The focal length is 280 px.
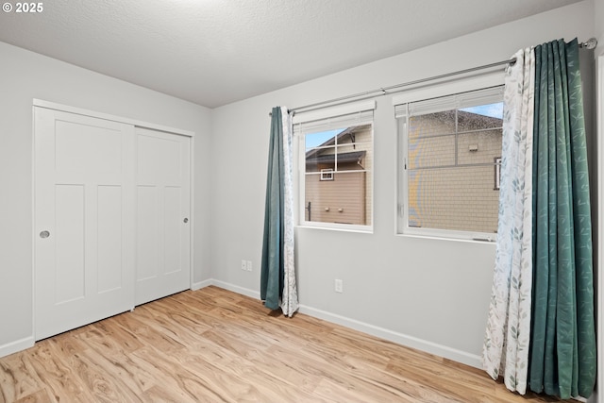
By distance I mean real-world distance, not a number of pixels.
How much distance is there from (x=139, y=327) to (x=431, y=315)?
2.56m

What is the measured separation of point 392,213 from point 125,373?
229cm

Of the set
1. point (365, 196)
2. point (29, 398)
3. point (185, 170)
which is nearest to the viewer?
point (29, 398)

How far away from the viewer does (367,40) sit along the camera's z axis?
211 cm

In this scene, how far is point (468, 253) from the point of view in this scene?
6.73ft

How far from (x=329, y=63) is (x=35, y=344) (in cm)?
340

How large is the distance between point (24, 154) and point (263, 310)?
8.18ft

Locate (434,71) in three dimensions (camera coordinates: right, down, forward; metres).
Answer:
(1.02, -1.00, 2.17)

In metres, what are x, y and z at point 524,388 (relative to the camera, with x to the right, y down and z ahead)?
(1.34, 1.13, 1.70)

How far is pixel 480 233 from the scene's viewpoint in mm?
2086

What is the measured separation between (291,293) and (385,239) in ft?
3.63

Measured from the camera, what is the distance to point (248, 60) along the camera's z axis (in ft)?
8.02

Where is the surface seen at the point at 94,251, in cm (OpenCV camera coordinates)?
(-199, 48, 270)

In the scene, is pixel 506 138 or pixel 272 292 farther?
pixel 272 292

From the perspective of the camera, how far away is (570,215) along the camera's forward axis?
1.60 m

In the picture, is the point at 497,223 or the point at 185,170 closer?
the point at 497,223

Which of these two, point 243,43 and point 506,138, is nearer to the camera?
point 506,138

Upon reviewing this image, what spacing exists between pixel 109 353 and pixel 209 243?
1.75 m

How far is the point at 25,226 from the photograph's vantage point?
227 centimetres

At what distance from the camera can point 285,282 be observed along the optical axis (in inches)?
113

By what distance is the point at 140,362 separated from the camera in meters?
2.06

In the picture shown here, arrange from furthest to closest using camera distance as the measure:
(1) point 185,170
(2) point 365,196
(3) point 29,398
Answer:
(1) point 185,170 → (2) point 365,196 → (3) point 29,398

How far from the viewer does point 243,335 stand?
2.48 m
